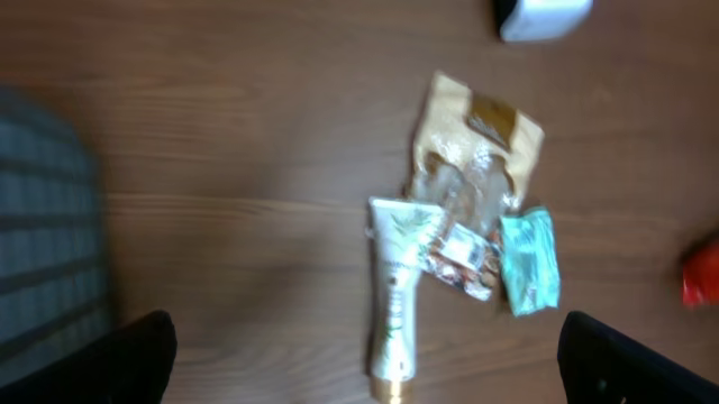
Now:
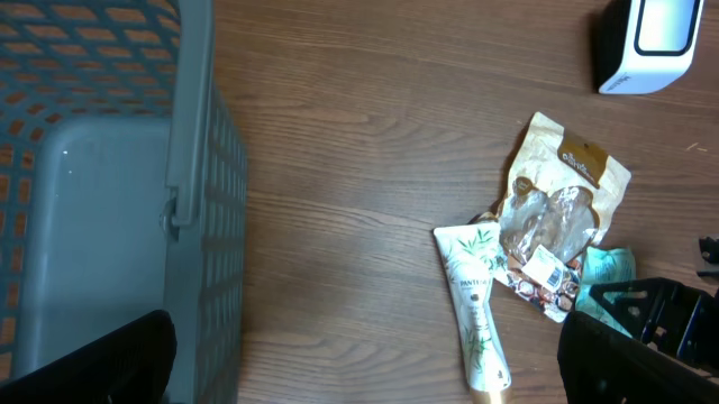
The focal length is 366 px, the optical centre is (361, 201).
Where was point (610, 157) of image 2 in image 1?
[520, 115]
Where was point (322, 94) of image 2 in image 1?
[187, 66]
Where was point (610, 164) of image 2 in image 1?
[521, 123]
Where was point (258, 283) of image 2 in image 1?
[139, 300]
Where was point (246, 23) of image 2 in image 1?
out of view
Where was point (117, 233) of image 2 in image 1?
out of view
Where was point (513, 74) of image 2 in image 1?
[412, 25]
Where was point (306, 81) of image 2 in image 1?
[163, 51]
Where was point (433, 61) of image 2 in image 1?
[317, 15]
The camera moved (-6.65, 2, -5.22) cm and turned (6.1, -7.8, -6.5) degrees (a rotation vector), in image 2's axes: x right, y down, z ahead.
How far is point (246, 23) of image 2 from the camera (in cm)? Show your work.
In image 1: out of view, so can't triangulate
Depth by eye ≈ 48.2 cm
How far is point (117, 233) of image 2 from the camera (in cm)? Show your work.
In image 1: out of view, so can't triangulate
Depth by eye ≈ 41.0 cm
